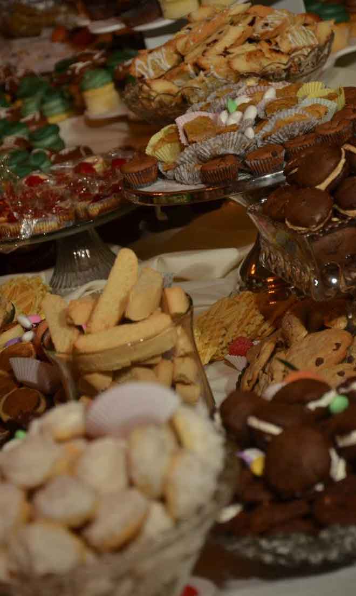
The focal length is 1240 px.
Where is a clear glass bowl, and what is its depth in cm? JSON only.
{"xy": [192, 94], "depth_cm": 156.5}
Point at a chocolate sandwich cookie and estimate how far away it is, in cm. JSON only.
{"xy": [297, 460], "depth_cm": 78.9}
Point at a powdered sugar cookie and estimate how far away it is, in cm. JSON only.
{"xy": [45, 549], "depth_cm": 69.9}
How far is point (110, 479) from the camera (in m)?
0.724
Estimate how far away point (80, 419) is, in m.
0.770
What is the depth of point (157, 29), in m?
1.981
